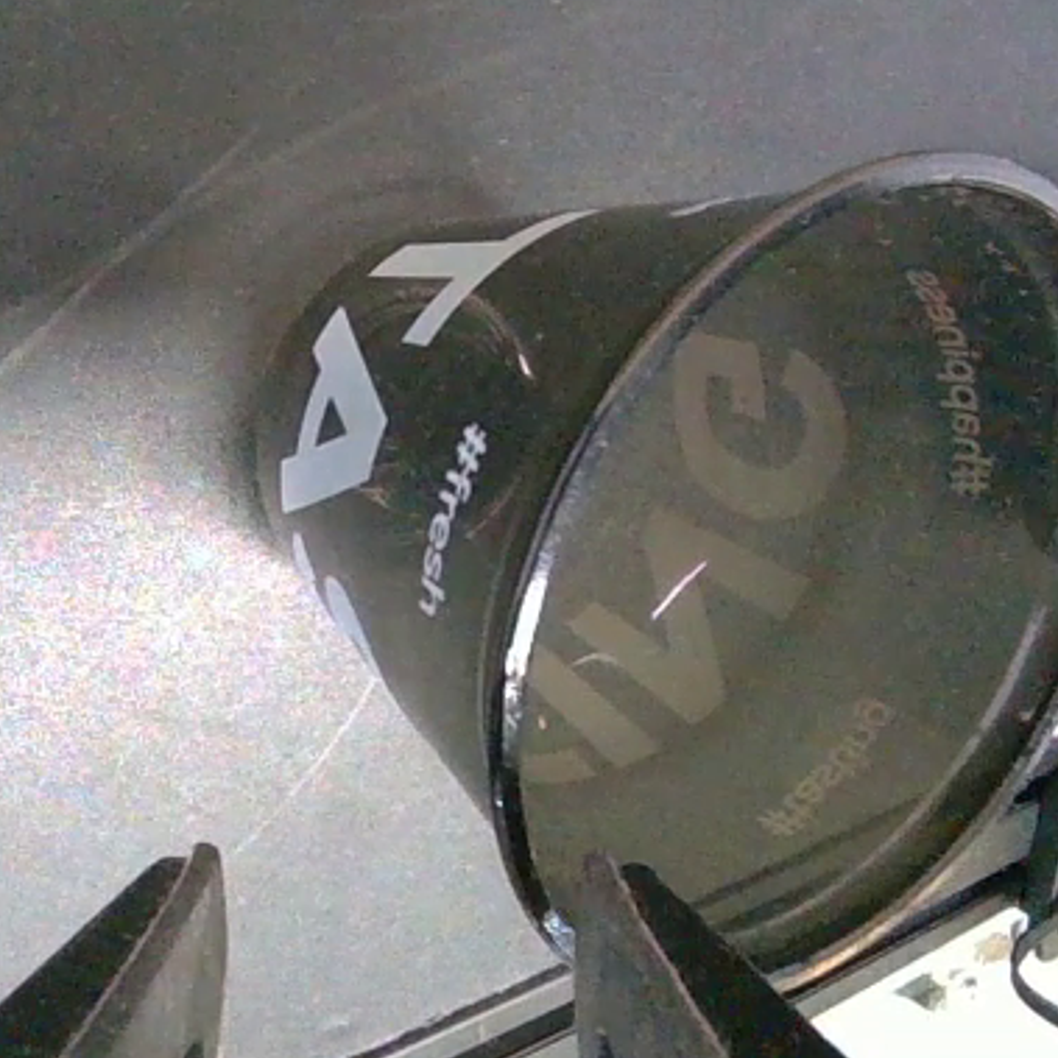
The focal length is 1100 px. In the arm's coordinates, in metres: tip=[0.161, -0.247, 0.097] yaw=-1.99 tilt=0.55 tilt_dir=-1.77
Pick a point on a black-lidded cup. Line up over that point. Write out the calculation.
Black-lidded cup: at (713, 515)
Spot straight below the gripper: (111, 589)
Error right in the picture ≈ 0.077 m
Error up in the picture ≈ 0.012 m
Picture right, in the arm's axes = (cos(yaw), sin(yaw)) = (cos(-1.99), sin(-1.99)) = (-0.407, -0.913)
Picture up, in the arm's axes = (-sin(yaw), cos(yaw)) = (0.913, -0.407)
Move = error right × picture right + error up × picture up = 0.077 × (-0.407, -0.913) + 0.012 × (0.913, -0.407) = (-0.020, -0.075) m
Target = tip + move = (0.161, -0.247) + (-0.020, -0.075) = (0.141, -0.322) m
Distance to move = √((-0.020)² + (-0.075)²) = 0.078 m
Already lined up (within 0.02 m)? 0.078 ≥ 0.02, so no
